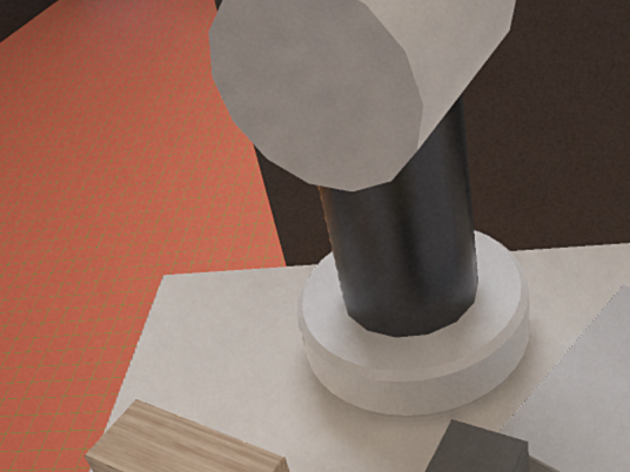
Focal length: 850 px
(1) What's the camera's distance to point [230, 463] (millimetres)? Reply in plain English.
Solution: Looks like 410 millimetres.
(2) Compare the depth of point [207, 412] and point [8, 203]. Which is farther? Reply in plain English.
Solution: Point [8, 203].
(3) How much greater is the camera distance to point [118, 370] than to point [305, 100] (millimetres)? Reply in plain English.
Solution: 1360 millimetres more distance.
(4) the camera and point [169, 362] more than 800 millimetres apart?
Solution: No.
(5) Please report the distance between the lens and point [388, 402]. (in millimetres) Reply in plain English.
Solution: Looks like 445 millimetres.
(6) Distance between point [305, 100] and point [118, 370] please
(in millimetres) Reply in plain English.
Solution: Somewhere around 1453 millimetres.
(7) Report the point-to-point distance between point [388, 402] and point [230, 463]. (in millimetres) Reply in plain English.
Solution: Estimated: 89 millimetres.
